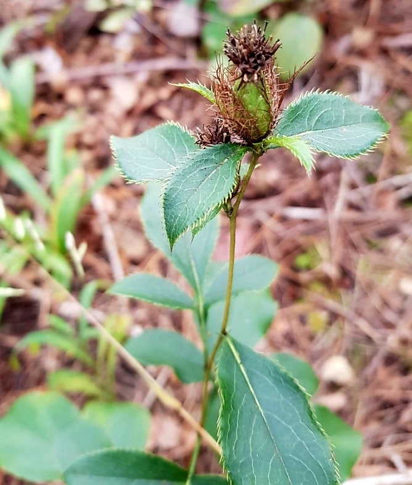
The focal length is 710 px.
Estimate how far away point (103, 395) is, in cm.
43.8
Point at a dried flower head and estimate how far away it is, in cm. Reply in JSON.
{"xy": [248, 85], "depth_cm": 21.9}
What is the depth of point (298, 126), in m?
0.236
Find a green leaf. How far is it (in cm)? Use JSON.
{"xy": [333, 124], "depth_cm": 23.6}
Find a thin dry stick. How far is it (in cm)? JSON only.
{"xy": [150, 379], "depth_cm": 33.8}
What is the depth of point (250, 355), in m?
0.263
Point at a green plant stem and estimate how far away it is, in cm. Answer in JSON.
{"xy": [230, 262], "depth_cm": 24.9}
